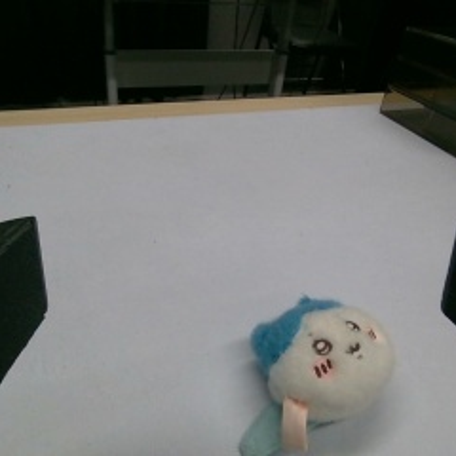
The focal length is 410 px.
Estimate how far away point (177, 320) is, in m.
0.227
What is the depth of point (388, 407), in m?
0.195
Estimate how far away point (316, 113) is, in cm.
50.5
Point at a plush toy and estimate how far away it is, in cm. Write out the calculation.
Pixel: (322, 346)
Edge pixels: (264, 375), (381, 387)
Span in the image = √((381 - 264)² + (387 - 375)²) = 118 px
True span ≈ 5.0 cm
Distance from the camera = focal length × true span / span in the image = 410 × 5.0 / 118 = 17.4 cm
